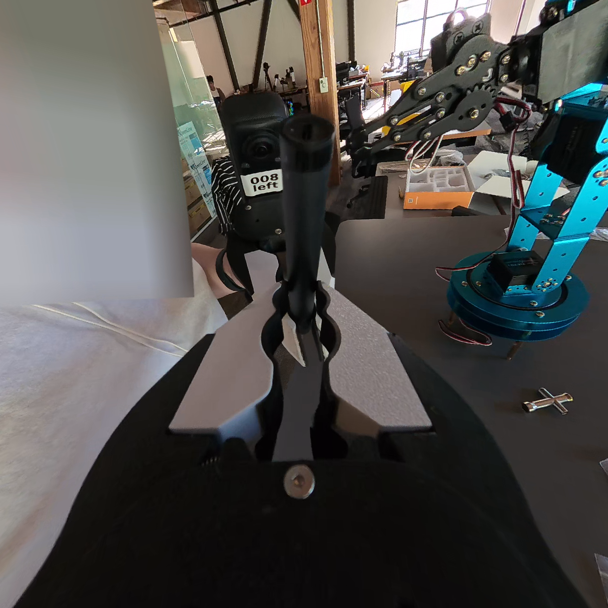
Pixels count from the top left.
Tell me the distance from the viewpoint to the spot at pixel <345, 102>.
Its depth is about 228.9cm.
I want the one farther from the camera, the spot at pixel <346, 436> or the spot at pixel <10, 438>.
I'd go with the spot at pixel <10, 438>.
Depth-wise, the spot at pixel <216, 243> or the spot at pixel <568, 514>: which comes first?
It looks like the spot at pixel <568, 514> is nearer.
